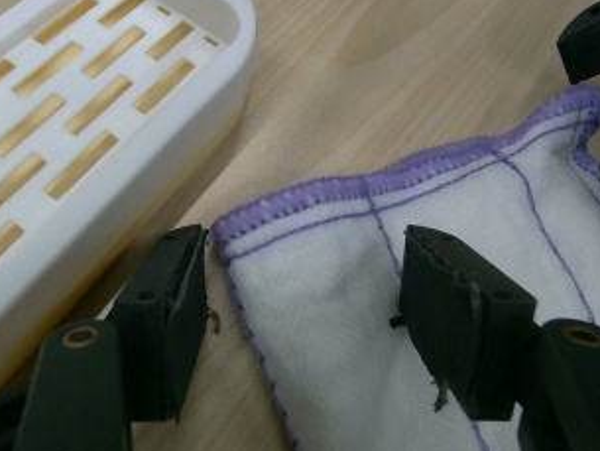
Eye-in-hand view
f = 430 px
**Question:** Of point [185, 288] and point [410, 93], which is a longer way from the camera?
**Answer:** point [410, 93]

**Question:** At what distance from the camera does point [201, 312] appear, in centimeters? Just the number.
**Answer:** 8.5

**Question:** Report the point-to-point distance between point [81, 109] and point [565, 113]. Answer in centimeters. Just the number.
**Answer:** 14.5

**Question:** In terms of distance to the camera, which is greater: point [429, 422] or point [565, 113]?
**Answer:** point [565, 113]

**Question:** Guess how far point [81, 109] is from the lens. Answer in centimeters. Just the number.
**Answer:** 10.7

**Question:** Say whether point [219, 150] is located less than 7cm from the camera that shot this.
**Answer:** Nope

**Question:** I need the actual distance from point [201, 312] to point [410, 93], not the on-screen one. Answer in centimeters. Just the number.
**Answer:** 10.2

